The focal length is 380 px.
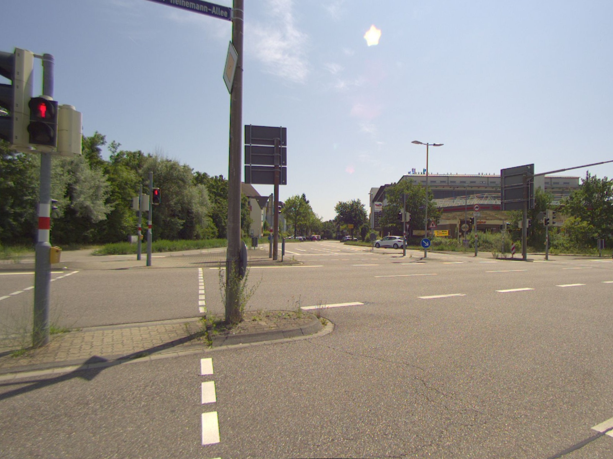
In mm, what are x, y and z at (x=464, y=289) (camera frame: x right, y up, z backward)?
(4167, -1532, -9659)

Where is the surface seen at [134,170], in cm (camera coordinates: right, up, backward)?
(-1739, 581, -3975)

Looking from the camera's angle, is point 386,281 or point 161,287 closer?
point 161,287

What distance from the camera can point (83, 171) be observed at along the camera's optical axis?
2785 centimetres

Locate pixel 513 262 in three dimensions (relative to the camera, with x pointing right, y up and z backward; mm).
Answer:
(10631, -1664, -18688)

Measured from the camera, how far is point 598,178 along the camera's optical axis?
1713 inches

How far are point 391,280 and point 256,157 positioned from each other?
11.3 meters

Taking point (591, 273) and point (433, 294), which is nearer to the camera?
point (433, 294)

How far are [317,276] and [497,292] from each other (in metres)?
5.16

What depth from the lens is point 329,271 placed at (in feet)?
43.0

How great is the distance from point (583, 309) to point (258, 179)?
1547 centimetres

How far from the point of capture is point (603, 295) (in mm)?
9100

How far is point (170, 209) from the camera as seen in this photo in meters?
45.2

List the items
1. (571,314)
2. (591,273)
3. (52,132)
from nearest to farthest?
(52,132), (571,314), (591,273)

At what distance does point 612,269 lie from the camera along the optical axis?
16.3m

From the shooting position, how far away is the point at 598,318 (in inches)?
257

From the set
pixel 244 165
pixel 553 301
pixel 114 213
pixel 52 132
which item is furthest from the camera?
pixel 114 213

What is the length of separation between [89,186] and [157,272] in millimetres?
19837

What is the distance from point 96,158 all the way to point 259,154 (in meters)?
17.9

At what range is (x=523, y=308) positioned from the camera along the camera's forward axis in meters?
7.31

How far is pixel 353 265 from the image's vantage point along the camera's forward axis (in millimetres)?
15645

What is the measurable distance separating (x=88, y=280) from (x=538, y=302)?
1083 cm

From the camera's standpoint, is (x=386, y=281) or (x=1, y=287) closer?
(x=1, y=287)
